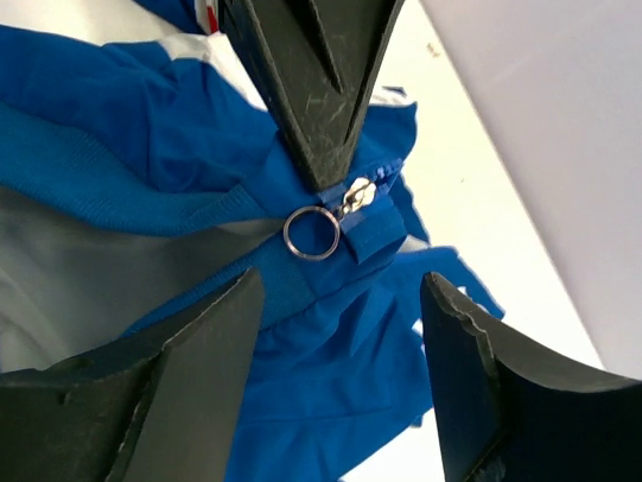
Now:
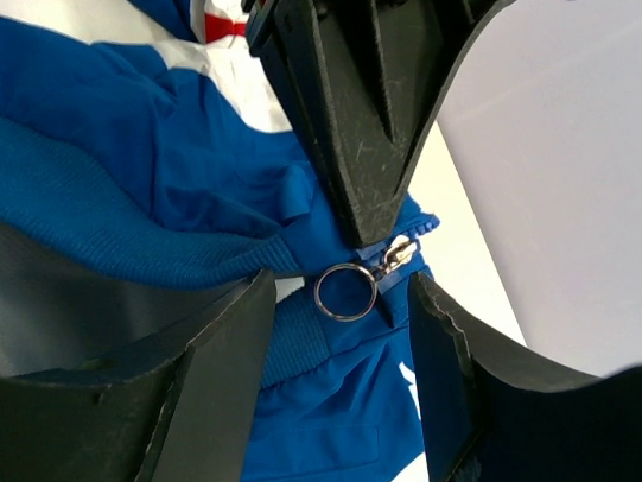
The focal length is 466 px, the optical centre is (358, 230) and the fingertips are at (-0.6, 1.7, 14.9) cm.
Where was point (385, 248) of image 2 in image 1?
[346, 191]
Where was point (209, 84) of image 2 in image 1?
[210, 70]
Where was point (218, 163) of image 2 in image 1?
[223, 140]
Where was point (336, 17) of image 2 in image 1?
out of view
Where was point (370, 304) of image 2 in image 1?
[335, 242]
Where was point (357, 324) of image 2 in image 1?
[333, 266]
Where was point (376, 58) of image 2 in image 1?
[313, 16]
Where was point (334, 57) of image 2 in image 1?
[276, 21]
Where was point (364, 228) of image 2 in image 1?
[319, 172]
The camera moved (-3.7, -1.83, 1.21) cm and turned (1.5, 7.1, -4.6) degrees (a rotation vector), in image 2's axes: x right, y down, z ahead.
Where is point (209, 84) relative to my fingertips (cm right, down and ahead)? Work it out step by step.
In image 1: (210, 70)
Lens distortion: small
Without the rotation = (210, 70) rotated by (-1.5, -7.1, 4.6) degrees = (159, 62)
Shift in x = 159 - 209 = -50 px
Pixels from centre = 159 - 358 = -199 px
Depth = (focal length · move right - pixels from centre · move ahead) / shift = (466 · (-3.7) - (-199) · 1.21) / (-50) = (-1724.2 - (-240.79)) / (-50) = -1483.41 / (-50) = 29.7 cm
Right of the camera = (x - centre x) · depth / focal length = (209 - 358) · 29.7 / 466 = -9.5 cm
Down from the camera = (y - centre y) · depth / focal length = (84 - 230) · 29.7 / 466 = -9.3 cm
Offset = (right, down, depth) - fingertips = (-9.5, -9.3, 29.7) - (-0.6, 1.7, 14.9) = (-8.9, -11.0, 14.8) cm
Between the fingers? no
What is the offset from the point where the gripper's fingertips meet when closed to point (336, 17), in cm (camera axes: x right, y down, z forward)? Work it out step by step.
In image 1: out of view, so can't triangulate
Estimated depth ≈ 14.6 cm
Right of the camera = (x - centre x) · depth / focal length = (336 - 358) · 14.6 / 466 = -0.7 cm
Down from the camera = (y - centre y) · depth / focal length = (17 - 230) · 14.6 / 466 = -6.7 cm
Offset = (right, down, depth) - fingertips = (-0.7, -6.7, 14.6) - (-0.6, 1.7, 14.9) = (-0.1, -8.4, -0.3) cm
Between the fingers? no
